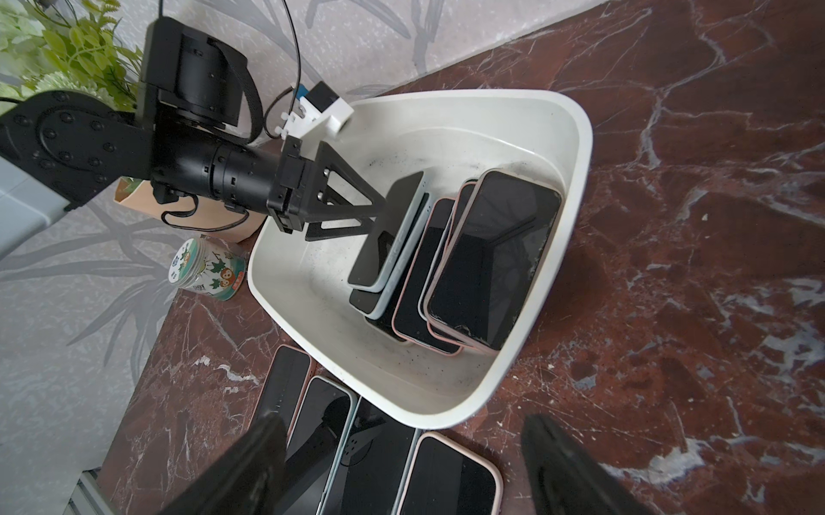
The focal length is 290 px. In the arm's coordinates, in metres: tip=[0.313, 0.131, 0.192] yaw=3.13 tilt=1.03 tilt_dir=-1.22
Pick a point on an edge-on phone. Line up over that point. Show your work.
Edge-on phone: pixel (385, 240)
Spot straight below the gripper: (521, 421)
Error right in the image ≈ -0.105 m
Error up in the image ≈ 0.164 m
Image right, in the arm's axes = (cos(yaw), sin(yaw)) = (cos(3.13), sin(3.13)) = (-1.000, 0.012)
Image up, in the arm's axes = (-sin(yaw), cos(yaw)) = (-0.012, -1.000)
Move = error right × image right + error up × image up = -0.105 × (-1.000, 0.012) + 0.164 × (-0.012, -1.000) = (0.103, -0.165) m
Goal = tip + move = (0.313, 0.131) + (0.103, -0.165) = (0.416, -0.034) m
Length of the move = √(0.103² + (-0.165)²) = 0.195 m
Lined up before the move (within 0.02 m)? 0.195 ≥ 0.02, so no
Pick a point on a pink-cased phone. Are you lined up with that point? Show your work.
Pink-cased phone: pixel (282, 346)
Spot straight below the gripper: (521, 421)
Error right in the image ≈ -0.297 m
Error up in the image ≈ 0.083 m
Image right, in the arm's axes = (cos(yaw), sin(yaw)) = (cos(3.13), sin(3.13)) = (-1.000, 0.012)
Image up, in the arm's axes = (-sin(yaw), cos(yaw)) = (-0.012, -1.000)
Move = error right × image right + error up × image up = -0.297 × (-1.000, 0.012) + 0.083 × (-0.012, -1.000) = (0.296, -0.087) m
Goal = tip + move = (0.313, 0.131) + (0.296, -0.087) = (0.609, 0.044) m
Length of the move = √(0.296² + (-0.087)²) = 0.309 m
Lined up (within 0.02 m)? 0.309 ≥ 0.02, so no
